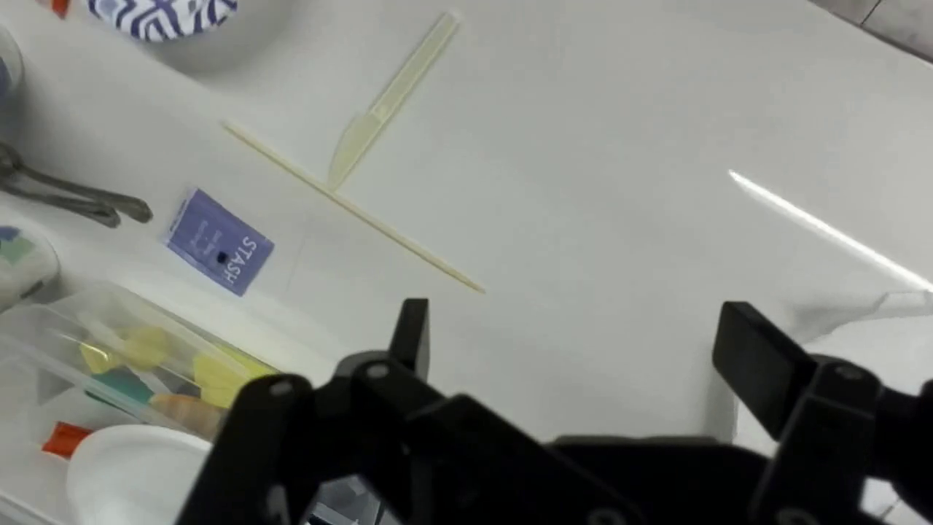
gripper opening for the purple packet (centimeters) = 7.6
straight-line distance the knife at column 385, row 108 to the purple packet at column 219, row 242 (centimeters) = 18.3
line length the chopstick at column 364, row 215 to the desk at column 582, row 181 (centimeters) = 15.7
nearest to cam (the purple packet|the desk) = desk
